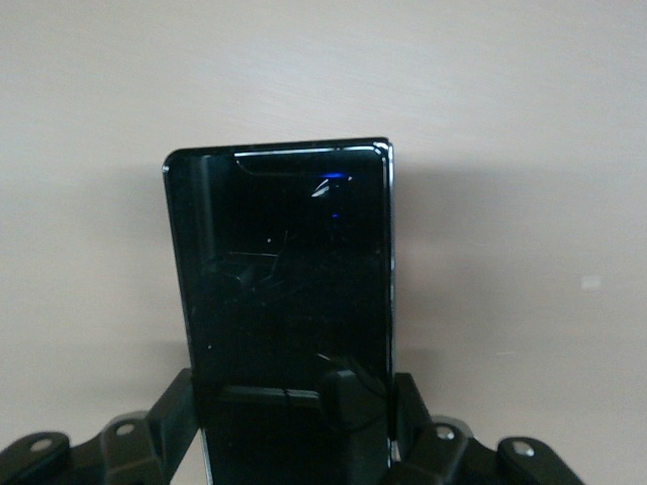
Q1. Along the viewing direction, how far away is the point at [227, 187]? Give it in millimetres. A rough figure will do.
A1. 122

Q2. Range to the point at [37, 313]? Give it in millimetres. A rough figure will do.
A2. 183

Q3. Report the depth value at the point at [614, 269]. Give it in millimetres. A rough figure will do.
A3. 163

